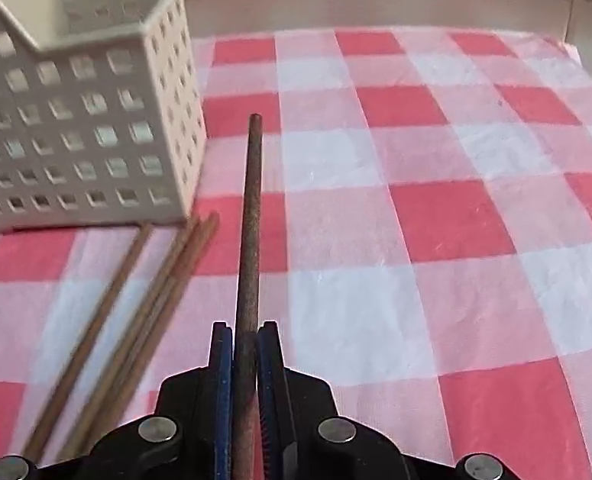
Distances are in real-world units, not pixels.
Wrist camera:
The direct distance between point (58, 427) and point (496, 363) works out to 174 mm.
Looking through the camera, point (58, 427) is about 156 mm away.
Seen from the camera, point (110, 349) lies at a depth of 183 mm.
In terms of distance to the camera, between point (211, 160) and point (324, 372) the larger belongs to point (211, 160).
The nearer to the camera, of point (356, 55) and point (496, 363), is point (496, 363).
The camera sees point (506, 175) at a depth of 254 mm.
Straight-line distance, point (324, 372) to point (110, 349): 88 mm.
